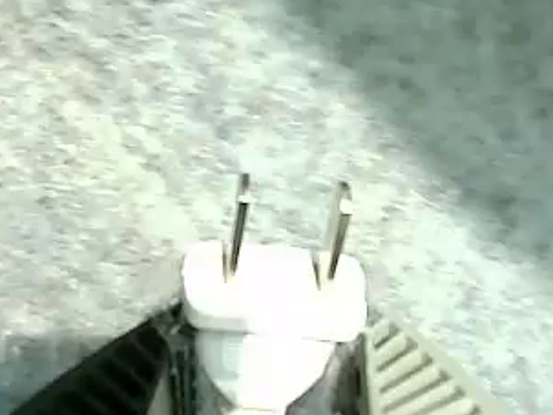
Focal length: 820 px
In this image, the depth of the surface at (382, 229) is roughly 154 millimetres.
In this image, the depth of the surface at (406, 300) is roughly 160 millimetres.
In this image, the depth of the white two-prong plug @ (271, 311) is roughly 115 millimetres.
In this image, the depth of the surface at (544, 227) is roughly 158 millimetres.
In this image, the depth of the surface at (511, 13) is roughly 143 millimetres.
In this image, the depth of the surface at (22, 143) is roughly 140 millimetres.
